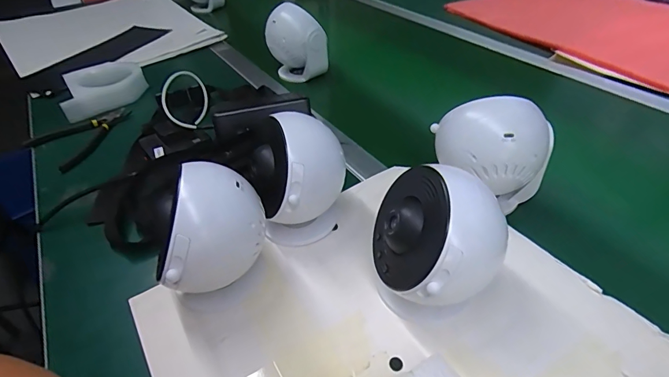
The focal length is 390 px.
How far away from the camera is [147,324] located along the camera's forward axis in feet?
1.136

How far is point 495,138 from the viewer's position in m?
0.360

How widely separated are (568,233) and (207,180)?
1.160 meters

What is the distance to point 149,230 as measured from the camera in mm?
419

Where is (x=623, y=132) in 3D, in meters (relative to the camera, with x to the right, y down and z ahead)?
(0.758, -0.148, 1.020)

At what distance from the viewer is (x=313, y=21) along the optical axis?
0.647 metres

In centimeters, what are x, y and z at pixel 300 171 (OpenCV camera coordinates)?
(-3.0, -1.5, 33.8)

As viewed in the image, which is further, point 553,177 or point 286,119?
point 553,177

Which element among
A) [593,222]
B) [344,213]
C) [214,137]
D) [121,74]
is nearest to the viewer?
[344,213]

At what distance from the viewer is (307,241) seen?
0.404m

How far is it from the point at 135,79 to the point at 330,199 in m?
0.505

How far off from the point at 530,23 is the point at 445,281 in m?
0.857

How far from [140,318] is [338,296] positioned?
0.179 m

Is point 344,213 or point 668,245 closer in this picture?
point 344,213

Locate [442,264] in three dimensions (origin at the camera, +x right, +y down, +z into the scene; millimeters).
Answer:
(72, 51, 259)

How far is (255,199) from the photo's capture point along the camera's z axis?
1.064ft

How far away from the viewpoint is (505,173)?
369 millimetres

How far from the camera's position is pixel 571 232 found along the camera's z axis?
45.13 inches

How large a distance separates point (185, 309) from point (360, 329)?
0.159 metres

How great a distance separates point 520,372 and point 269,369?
0.625 feet

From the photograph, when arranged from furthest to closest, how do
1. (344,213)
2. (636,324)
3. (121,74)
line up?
(121,74)
(344,213)
(636,324)

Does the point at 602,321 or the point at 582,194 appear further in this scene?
the point at 582,194

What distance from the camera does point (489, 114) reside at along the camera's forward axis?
36.4cm
